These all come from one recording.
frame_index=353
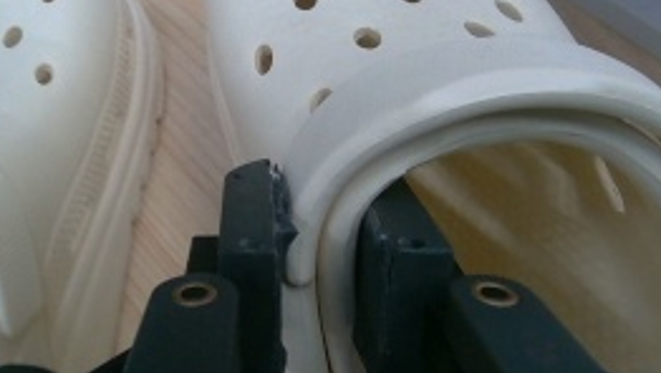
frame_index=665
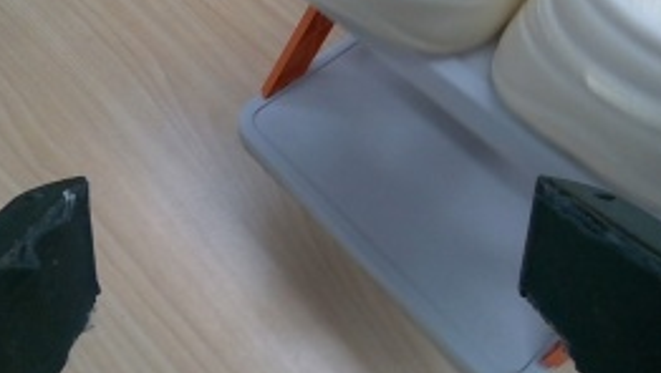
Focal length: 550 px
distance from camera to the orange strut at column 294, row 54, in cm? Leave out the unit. 35.4
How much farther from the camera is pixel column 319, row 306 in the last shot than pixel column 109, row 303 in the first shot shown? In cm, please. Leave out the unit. 13.3
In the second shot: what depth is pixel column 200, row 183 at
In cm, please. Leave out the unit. 35.4
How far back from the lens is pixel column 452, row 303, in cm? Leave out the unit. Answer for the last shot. 32.7
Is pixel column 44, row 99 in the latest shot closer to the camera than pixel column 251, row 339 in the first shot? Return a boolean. False
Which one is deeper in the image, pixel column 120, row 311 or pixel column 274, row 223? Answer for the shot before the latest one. pixel column 120, row 311
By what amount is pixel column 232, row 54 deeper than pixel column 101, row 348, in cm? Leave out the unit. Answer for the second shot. 10.6
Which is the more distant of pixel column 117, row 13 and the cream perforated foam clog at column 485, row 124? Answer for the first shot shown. pixel column 117, row 13
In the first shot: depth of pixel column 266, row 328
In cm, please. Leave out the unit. 7.8
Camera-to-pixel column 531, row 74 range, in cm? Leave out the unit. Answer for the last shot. 20.4
